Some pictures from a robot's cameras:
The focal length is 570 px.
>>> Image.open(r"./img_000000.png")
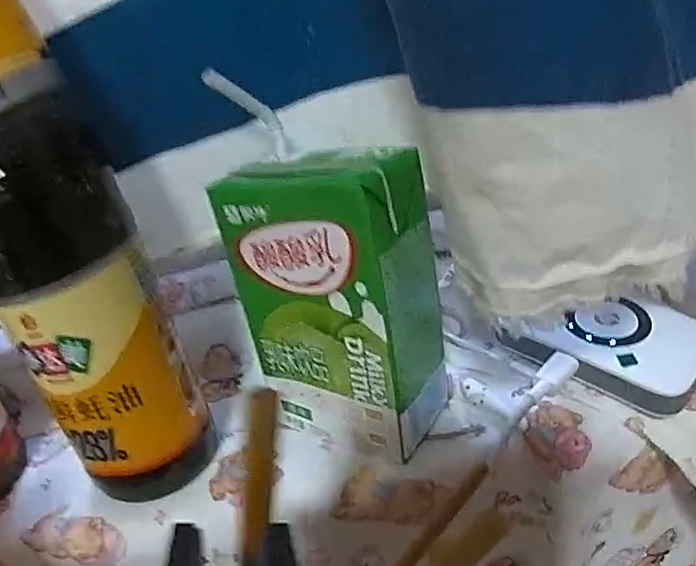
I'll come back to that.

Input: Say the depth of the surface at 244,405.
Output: 249 millimeters
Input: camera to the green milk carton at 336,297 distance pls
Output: 185 millimeters
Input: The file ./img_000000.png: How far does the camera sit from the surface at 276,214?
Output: 180 millimeters
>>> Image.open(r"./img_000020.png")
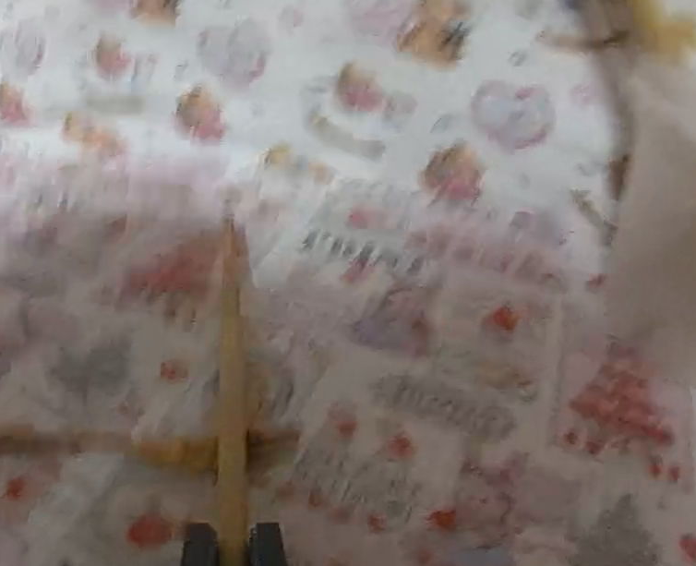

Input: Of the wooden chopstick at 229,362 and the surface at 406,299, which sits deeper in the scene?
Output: the surface at 406,299
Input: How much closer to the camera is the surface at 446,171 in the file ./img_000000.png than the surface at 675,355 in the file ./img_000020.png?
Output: 51 millimeters
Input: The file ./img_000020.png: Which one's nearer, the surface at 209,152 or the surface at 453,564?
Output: the surface at 453,564
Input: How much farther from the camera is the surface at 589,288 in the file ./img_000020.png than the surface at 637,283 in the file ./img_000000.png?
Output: 88 millimeters
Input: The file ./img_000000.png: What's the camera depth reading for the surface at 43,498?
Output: 211 millimeters
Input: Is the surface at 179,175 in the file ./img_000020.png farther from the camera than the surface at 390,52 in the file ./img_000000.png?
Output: yep
